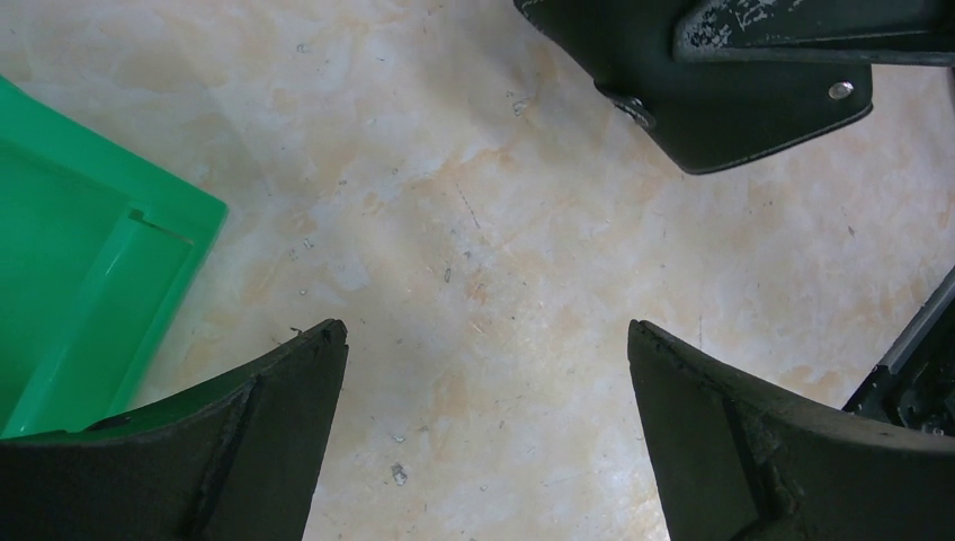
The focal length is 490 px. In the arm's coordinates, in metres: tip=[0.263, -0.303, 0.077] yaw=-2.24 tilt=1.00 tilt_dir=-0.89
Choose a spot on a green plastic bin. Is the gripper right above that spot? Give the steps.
Green plastic bin: pixel (94, 287)
Going straight down, the gripper lands at: (435, 328)
Error right in the picture: about -0.106 m
Error up in the picture: about 0.012 m
Picture right, in the arm's axes = (cos(yaw), sin(yaw)) = (cos(-2.24), sin(-2.24)) = (-0.620, -0.784)
Picture up, in the arm's axes = (-sin(yaw), cos(yaw)) = (0.784, -0.620)
Move = error right * picture right + error up * picture up = -0.106 * (-0.620, -0.784) + 0.012 * (0.784, -0.620) = (0.075, 0.076) m
New position = tip + move = (0.263, -0.303) + (0.075, 0.076) = (0.338, -0.227) m
Length of the move = sqrt(0.075^2 + 0.076^2) = 0.107 m
Lined up (within 0.02 m)? 0.107 >= 0.02, so no
